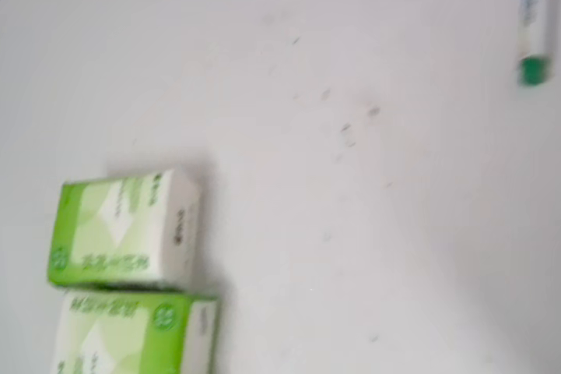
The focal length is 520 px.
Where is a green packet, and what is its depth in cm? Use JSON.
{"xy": [133, 350], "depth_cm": 23.4}
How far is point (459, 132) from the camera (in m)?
0.224
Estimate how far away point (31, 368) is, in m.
0.293
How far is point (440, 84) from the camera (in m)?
0.233
